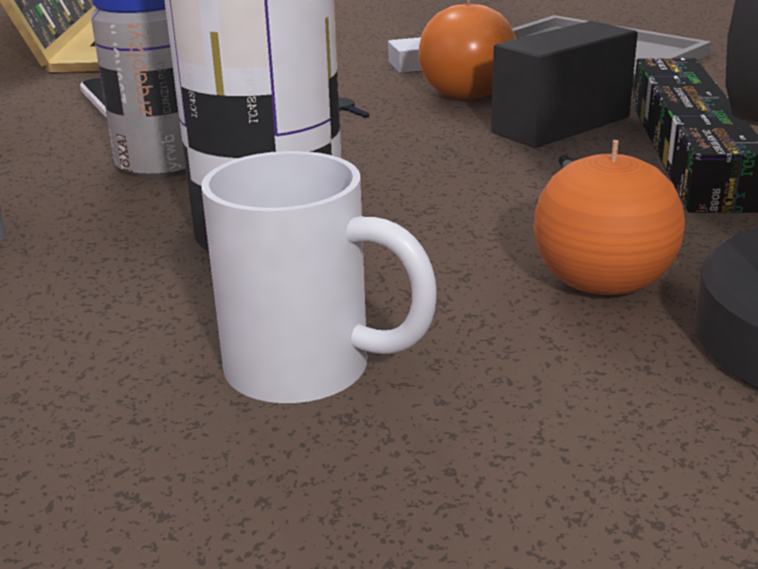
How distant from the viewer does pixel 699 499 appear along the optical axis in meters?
0.36

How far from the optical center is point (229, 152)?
0.51 metres

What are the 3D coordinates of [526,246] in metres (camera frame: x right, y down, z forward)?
(0.082, -0.021, 0.549)

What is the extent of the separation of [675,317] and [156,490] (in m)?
0.26

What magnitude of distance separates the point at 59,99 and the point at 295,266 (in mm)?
508

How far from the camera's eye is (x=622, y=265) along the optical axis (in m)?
0.46

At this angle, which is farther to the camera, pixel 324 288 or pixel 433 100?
pixel 433 100

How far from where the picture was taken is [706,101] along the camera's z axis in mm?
648

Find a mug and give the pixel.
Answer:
(300, 275)

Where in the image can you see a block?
(562,82)

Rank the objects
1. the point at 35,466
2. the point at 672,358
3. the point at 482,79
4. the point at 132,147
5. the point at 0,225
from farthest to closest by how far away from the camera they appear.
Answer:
the point at 482,79
the point at 132,147
the point at 0,225
the point at 672,358
the point at 35,466

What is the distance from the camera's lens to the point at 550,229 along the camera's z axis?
0.47 metres

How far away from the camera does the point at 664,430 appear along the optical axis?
0.40 m

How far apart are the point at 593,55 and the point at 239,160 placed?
0.35 m

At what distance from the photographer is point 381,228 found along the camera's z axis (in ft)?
1.28

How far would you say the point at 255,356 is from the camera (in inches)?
16.22

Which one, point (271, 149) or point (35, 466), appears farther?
point (271, 149)

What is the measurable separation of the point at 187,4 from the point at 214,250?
0.495 ft

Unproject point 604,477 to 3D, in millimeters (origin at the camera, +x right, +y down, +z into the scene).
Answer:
(85, 73, 371)
